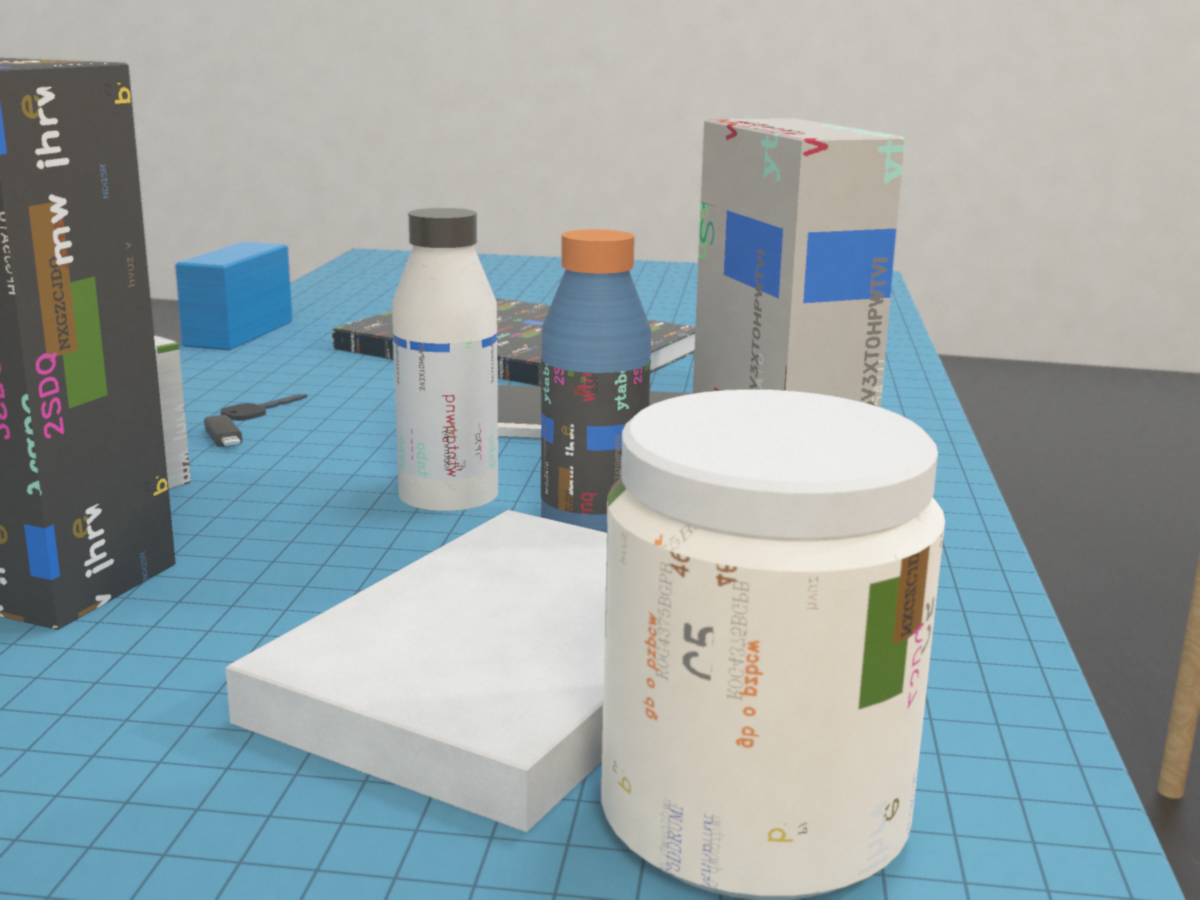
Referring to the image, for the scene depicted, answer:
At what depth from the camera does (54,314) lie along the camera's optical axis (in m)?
0.451

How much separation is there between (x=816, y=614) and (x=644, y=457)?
56mm

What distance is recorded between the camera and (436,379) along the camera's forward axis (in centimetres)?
57.3

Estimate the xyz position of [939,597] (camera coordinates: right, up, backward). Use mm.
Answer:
(134, -58, -514)

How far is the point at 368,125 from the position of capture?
3648mm

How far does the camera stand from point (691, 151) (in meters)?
3.469

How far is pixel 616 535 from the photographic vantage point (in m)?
0.330

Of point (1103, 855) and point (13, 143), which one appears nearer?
point (1103, 855)

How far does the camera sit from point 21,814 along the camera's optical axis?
1.203 feet

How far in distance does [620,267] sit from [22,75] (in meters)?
0.227

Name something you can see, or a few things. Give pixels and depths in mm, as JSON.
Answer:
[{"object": "box", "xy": [452, 672], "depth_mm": 405}]

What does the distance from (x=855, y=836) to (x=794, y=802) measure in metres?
0.022

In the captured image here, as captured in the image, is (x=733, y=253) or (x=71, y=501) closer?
(x=71, y=501)

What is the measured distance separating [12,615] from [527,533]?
7.58 inches

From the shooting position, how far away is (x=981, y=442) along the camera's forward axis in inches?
109.12

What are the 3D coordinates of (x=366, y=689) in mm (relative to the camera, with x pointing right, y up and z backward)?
(-71, -72, -394)

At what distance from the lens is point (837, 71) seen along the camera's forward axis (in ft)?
10.904

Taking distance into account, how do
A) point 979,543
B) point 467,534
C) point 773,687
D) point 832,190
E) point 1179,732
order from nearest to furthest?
point 773,687 < point 832,190 < point 467,534 < point 979,543 < point 1179,732
